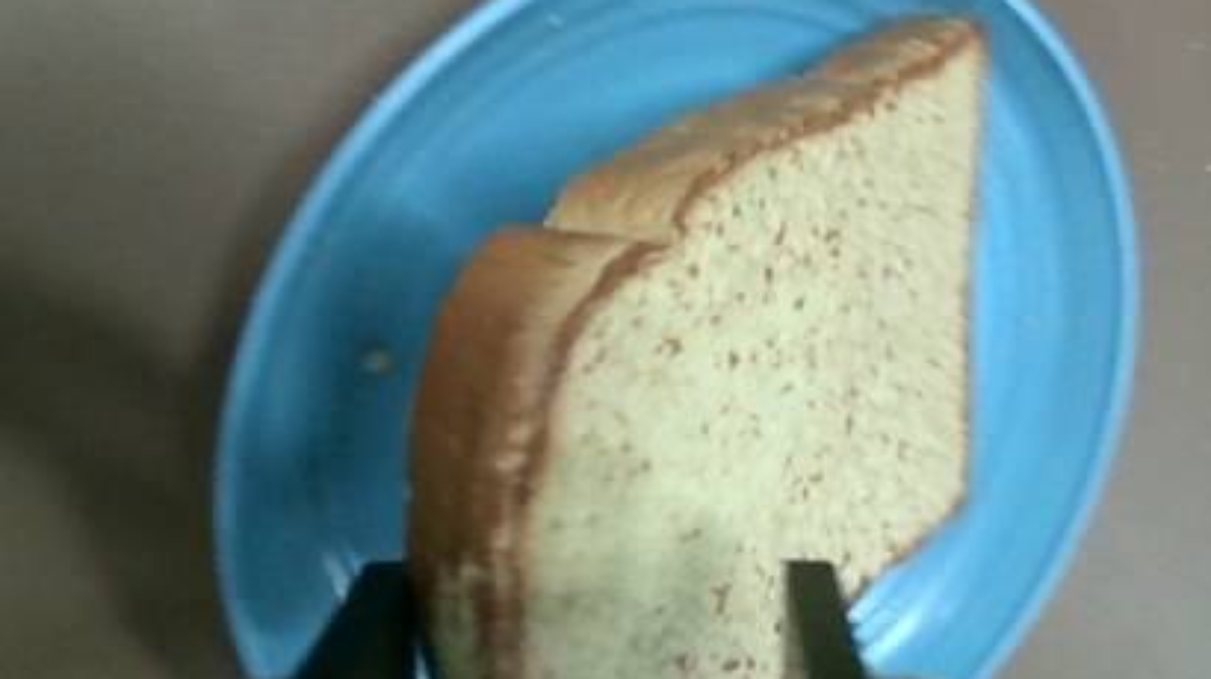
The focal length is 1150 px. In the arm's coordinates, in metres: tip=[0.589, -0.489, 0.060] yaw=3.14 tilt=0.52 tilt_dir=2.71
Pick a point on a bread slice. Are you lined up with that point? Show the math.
Bread slice: at (698, 382)
Going straight down, the gripper lands at: (599, 619)
Offset right in the picture ≈ 0.017 m
Offset up in the picture ≈ 0.033 m
Picture right, in the arm's axes = (cos(yaw), sin(yaw)) = (cos(3.14), sin(3.14)) = (-1.000, 0.002)
Picture up, in the arm's axes = (-sin(yaw), cos(yaw)) = (-0.002, -1.000)
Move = offset right * picture right + offset up * picture up = 0.017 * (-1.000, 0.002) + 0.033 * (-0.002, -1.000) = (-0.017, -0.033) m
New position = tip + move = (0.589, -0.489) + (-0.017, -0.033) = (0.572, -0.522) m
Length of the move = sqrt((-0.017)^2 + (-0.033)^2) = 0.037 m
Lined up (within 0.02 m)? 0.037 >= 0.02, so no
